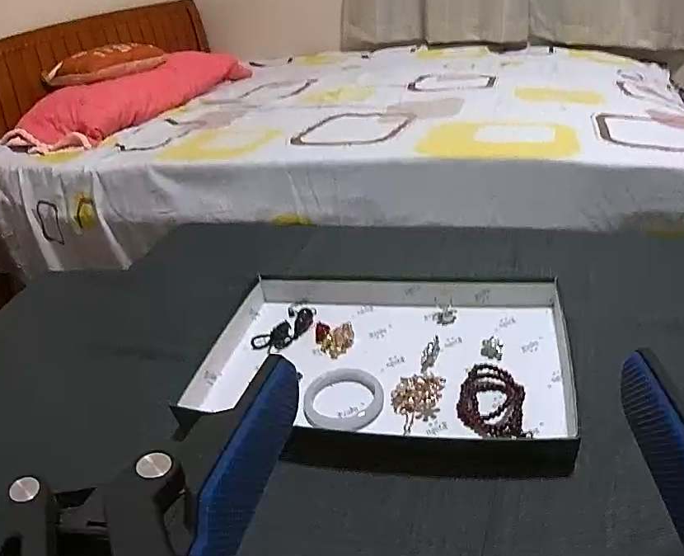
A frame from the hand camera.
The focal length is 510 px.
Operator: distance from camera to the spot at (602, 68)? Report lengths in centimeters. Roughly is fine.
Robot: 134 centimeters
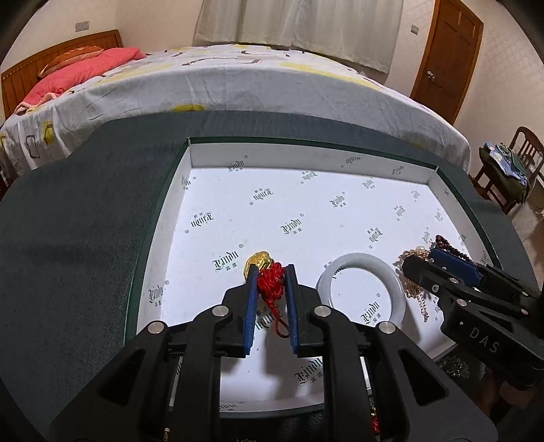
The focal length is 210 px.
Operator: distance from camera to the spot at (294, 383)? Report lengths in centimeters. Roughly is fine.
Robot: 9 centimeters
